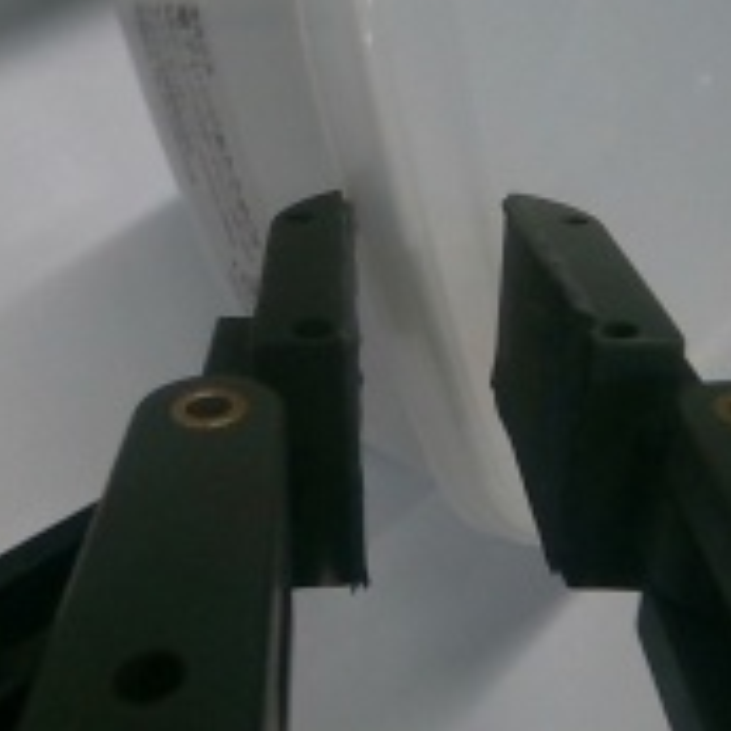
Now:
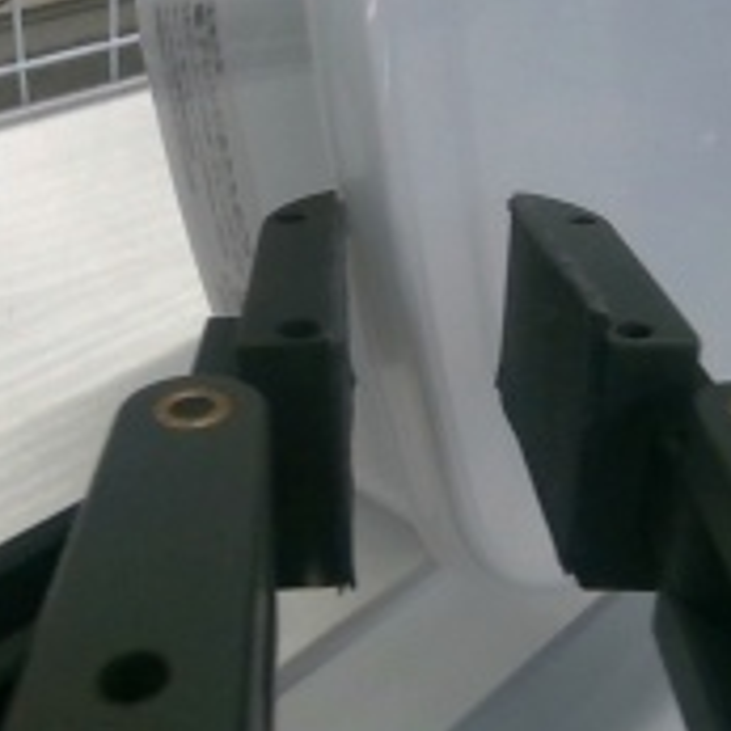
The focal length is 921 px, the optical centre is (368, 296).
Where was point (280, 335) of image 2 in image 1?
on the gripper
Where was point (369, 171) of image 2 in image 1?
moved
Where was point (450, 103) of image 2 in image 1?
moved
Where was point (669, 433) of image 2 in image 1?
on the gripper
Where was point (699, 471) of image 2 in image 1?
on the gripper
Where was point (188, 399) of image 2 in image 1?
on the gripper
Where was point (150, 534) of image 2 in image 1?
on the gripper
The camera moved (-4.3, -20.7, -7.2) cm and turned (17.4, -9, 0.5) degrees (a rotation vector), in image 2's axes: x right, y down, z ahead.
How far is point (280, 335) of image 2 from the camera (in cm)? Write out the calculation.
In image 1: it moves with the camera, so can't triangulate
Estimated depth ≈ 8.1 cm
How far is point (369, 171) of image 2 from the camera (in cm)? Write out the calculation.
In image 1: it moved, so can't triangulate
Estimated depth ≈ 11.8 cm
